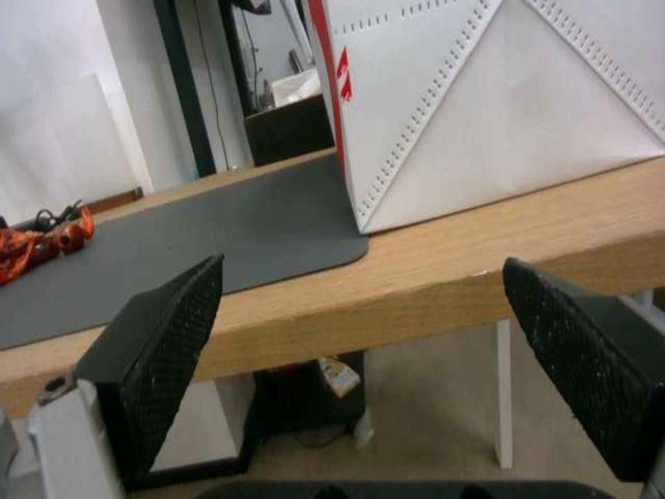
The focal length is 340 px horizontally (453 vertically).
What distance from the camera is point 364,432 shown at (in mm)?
1106

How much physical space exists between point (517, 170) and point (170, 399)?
0.709 feet

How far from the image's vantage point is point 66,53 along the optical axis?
2.612ft

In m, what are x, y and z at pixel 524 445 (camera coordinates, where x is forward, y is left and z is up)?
(0.951, -0.542, -0.415)

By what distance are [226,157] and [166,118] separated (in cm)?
24.5

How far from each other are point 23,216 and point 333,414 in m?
1.000

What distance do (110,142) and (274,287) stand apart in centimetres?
81.7

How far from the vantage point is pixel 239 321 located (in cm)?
18.4

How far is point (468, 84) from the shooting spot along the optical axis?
0.201 m

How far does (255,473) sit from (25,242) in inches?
34.90

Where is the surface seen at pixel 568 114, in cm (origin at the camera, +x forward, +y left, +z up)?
(20.4, -14.4, 6.3)

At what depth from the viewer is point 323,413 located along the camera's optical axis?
1.145m

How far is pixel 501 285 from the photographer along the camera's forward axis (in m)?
0.160

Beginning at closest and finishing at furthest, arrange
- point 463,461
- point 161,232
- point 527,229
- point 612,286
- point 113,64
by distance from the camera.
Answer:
1. point 612,286
2. point 527,229
3. point 161,232
4. point 113,64
5. point 463,461

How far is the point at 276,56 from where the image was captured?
2369 mm

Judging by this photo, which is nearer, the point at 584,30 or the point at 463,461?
the point at 584,30

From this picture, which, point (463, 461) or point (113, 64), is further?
point (463, 461)

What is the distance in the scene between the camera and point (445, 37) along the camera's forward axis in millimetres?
194

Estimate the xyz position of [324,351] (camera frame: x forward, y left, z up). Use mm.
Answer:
(176, 5, -39)

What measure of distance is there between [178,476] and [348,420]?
60.7 centimetres

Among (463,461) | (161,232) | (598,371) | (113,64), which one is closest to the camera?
(598,371)

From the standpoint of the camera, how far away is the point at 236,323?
0.183m
